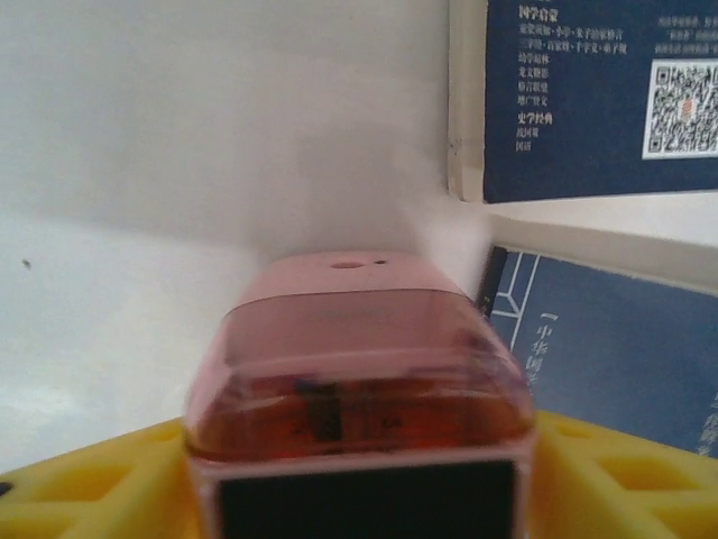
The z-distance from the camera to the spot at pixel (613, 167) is 4.6 inches.
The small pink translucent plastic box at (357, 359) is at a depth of 2.5 inches.
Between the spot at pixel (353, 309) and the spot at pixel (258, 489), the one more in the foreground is the spot at pixel (258, 489).
